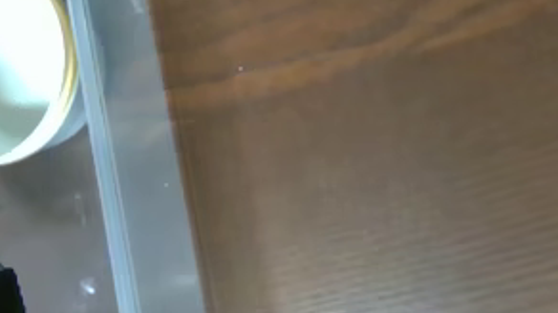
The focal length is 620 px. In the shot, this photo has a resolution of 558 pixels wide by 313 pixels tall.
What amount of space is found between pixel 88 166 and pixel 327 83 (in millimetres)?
170

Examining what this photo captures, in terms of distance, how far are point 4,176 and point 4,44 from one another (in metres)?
0.11

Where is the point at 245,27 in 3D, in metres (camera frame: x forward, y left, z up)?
(0.380, 0.020, 0.080)

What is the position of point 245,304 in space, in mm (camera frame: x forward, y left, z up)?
(384, 19, -88)

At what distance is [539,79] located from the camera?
32.5 cm

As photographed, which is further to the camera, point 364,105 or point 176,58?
point 176,58

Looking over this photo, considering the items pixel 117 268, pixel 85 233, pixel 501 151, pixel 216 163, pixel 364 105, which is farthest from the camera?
pixel 85 233

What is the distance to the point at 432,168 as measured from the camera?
0.34m

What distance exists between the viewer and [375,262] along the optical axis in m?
0.36

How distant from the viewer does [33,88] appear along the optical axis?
14.52 inches

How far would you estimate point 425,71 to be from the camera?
345 mm

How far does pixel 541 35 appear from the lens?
0.32 meters

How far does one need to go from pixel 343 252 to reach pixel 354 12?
14.0 cm

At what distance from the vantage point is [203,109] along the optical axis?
39.0 centimetres

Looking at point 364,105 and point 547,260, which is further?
point 364,105

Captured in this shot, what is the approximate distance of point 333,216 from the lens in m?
0.36

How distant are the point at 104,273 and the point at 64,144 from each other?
0.09 meters

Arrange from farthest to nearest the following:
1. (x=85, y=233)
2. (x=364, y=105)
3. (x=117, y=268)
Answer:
1. (x=85, y=233)
2. (x=364, y=105)
3. (x=117, y=268)

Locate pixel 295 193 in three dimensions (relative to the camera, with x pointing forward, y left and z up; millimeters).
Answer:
(372, -10, -21)

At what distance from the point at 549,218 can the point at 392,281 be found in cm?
9.2

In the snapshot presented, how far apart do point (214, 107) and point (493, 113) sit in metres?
0.17

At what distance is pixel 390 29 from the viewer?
1.151 ft
